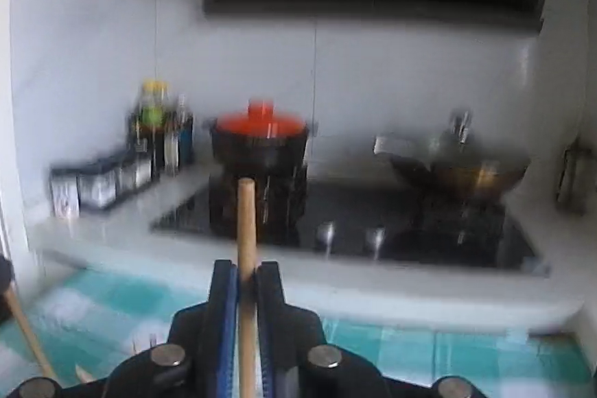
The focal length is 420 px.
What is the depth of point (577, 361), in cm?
42.3
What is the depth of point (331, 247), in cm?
73.1
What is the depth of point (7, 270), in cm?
16.6
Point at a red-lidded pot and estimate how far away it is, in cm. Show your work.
Location: (256, 142)
Edge pixels: (211, 141), (308, 135)
Apparent span = √((308 − 211)² + (141 − 135)²) = 97 px
Real span ≈ 20.7 cm
Depth = focal length × real span / apparent span = 420 × 20.7 / 97 = 89.6 cm
